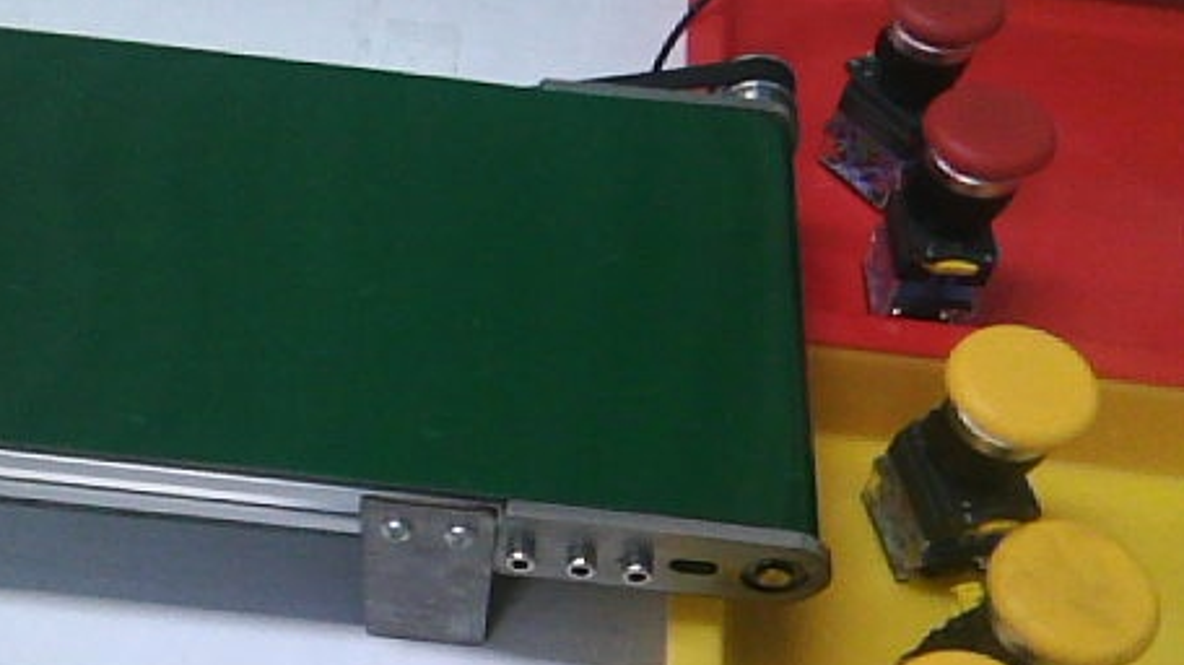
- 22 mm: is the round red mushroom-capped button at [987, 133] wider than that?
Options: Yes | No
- Yes
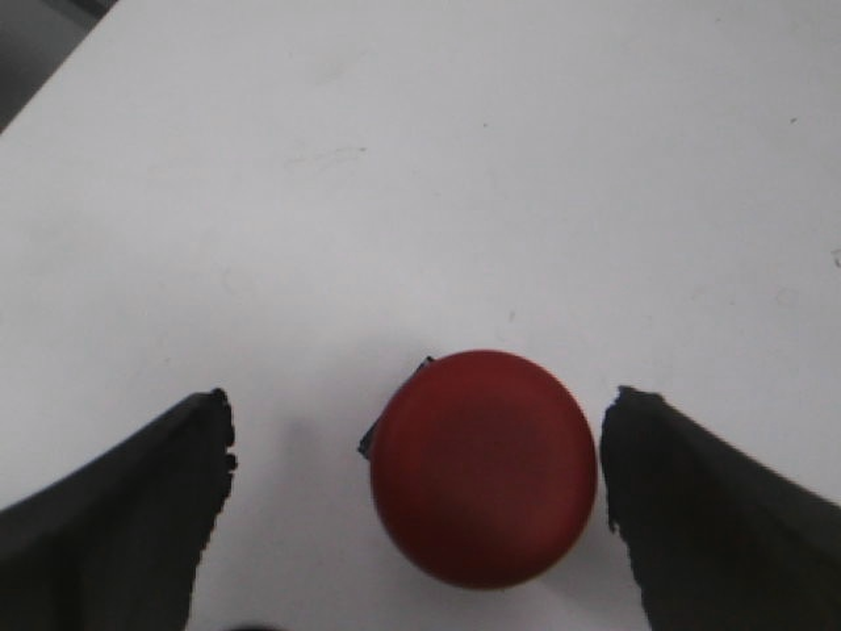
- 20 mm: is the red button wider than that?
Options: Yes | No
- Yes
